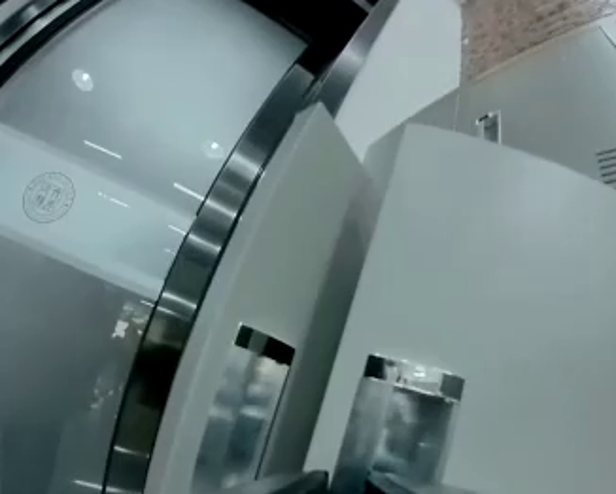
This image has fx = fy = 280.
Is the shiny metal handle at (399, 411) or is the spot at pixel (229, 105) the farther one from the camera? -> the spot at pixel (229, 105)
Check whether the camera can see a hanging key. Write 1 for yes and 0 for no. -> 0
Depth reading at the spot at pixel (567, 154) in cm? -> 26.0 centimeters
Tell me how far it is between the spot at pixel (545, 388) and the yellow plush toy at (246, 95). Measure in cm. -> No yellow plush toy in view, so I can't say.
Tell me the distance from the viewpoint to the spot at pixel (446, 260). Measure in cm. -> 13.4 centimeters
